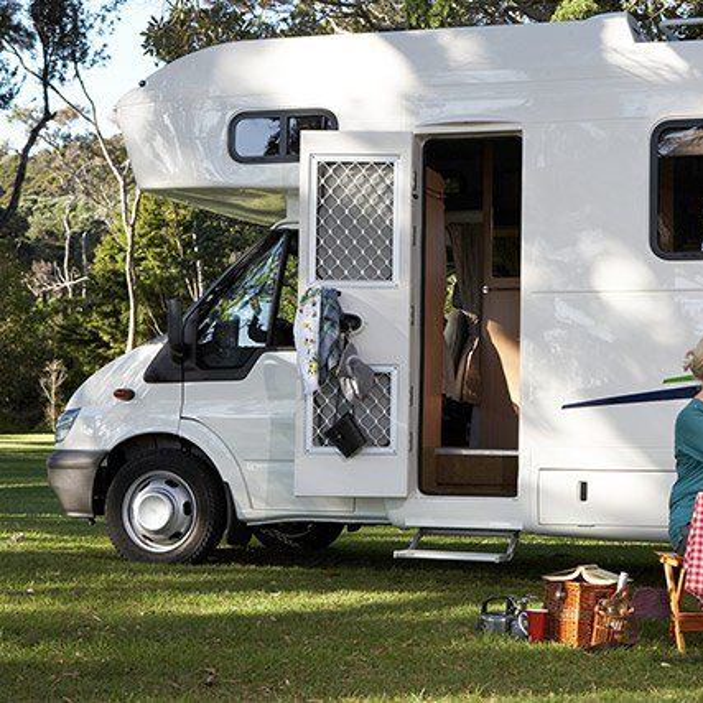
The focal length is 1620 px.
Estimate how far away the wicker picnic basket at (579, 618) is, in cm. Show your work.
Endpoints: (544, 589), (613, 589)
Actual span ≈ 29.5 cm
Span in pixels = 613 − 544 = 69 px
Depth = focal length × actual span ÷ span in pixels = 1620 × 29.5 ÷ 69 = 692.6 cm
